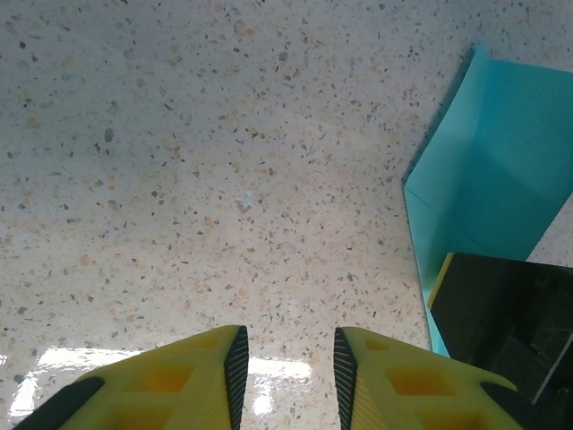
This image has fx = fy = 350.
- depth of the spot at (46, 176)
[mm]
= 136
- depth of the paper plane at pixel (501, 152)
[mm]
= 203
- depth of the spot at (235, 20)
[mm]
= 154
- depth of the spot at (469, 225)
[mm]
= 208
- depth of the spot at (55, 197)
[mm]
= 137
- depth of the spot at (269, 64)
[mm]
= 162
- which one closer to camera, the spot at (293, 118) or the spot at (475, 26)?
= spot at (293, 118)
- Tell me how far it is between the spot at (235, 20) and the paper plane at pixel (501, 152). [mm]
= 164
